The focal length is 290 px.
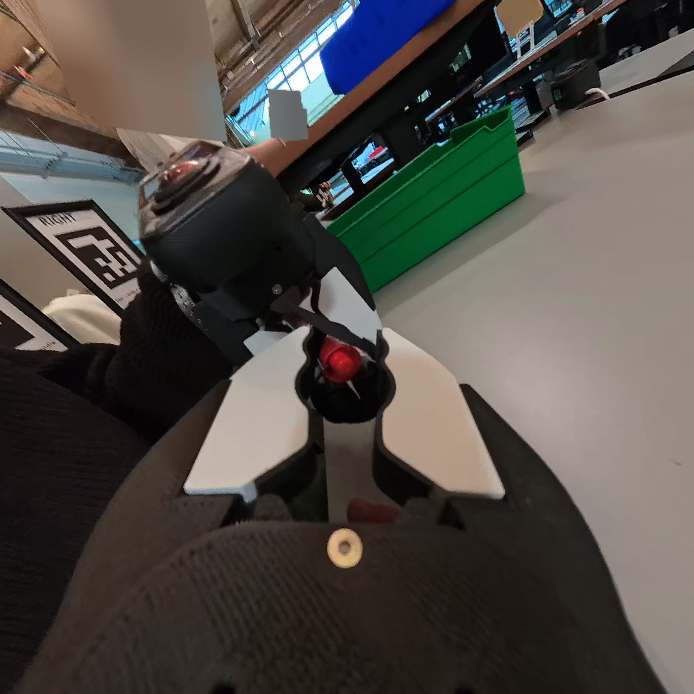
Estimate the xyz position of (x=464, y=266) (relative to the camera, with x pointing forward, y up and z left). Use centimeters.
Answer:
(34.4, 9.6, -13.9)

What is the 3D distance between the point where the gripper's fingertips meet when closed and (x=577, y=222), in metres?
0.275

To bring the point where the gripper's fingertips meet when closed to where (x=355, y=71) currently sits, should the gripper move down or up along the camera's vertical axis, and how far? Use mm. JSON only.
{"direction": "up", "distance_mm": 598}

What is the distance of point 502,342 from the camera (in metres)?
0.219

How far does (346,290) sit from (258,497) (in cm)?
14.1

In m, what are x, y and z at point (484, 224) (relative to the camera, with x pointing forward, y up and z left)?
(0.394, 0.165, -0.186)

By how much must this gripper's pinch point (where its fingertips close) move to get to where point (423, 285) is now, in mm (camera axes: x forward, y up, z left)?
(225, 71, -98)

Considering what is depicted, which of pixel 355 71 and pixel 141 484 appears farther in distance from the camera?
pixel 355 71

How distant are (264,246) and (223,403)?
51 mm

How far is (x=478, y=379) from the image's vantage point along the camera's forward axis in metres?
0.207

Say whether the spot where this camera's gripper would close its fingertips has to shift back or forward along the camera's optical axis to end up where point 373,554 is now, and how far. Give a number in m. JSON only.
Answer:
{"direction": "back", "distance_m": 0.096}

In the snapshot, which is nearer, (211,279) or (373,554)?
(373,554)

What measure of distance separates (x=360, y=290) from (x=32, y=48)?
4778 mm

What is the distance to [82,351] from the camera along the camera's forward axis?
32.3 centimetres

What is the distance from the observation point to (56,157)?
3.421 metres

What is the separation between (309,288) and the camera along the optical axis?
0.669 ft

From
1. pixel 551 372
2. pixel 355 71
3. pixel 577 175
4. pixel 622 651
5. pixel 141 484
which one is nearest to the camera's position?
pixel 622 651

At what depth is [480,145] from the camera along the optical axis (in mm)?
350

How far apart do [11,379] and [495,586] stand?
0.366 metres

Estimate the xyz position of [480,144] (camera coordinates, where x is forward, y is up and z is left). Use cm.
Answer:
(35.0, 24.3, -16.0)

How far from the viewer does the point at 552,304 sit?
8.58 inches

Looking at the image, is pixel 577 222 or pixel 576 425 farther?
pixel 577 222

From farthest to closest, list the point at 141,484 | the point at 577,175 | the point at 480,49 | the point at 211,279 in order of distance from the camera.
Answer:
the point at 480,49 → the point at 577,175 → the point at 211,279 → the point at 141,484

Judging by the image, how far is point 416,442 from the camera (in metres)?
0.075

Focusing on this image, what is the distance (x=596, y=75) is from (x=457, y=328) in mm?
620

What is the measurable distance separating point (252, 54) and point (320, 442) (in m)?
6.996

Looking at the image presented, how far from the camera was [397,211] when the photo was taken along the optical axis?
38.7 cm
